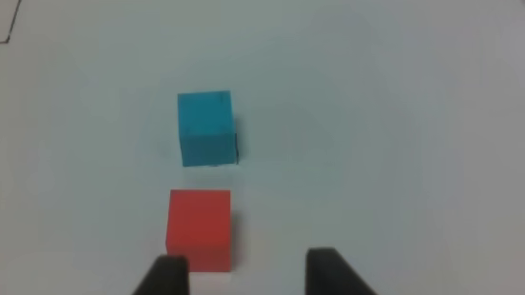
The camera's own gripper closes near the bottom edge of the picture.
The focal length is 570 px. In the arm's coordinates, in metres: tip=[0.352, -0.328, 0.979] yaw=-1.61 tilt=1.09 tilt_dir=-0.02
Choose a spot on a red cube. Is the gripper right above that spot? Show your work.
Red cube: at (198, 229)
Where the gripper would land: below the picture
Gap right in the picture ≈ -0.025 m
Gap up in the picture ≈ 0.137 m
Picture right, in the arm's axes = (cos(yaw), sin(yaw)) = (cos(-1.61), sin(-1.61)) = (-0.039, -0.999)
Picture up, in the arm's axes = (-sin(yaw), cos(yaw)) = (0.999, -0.039)
Move = gap right × picture right + gap up × picture up = -0.025 × (-0.039, -0.999) + 0.137 × (0.999, -0.039) = (0.138, 0.020) m
Target = tip + move = (0.352, -0.328) + (0.138, 0.020) = (0.490, -0.308) m
Distance to move = √(0.138² + 0.020²) = 0.139 m
Lined up (within 0.02 m)? 0.139 ≥ 0.02, so no
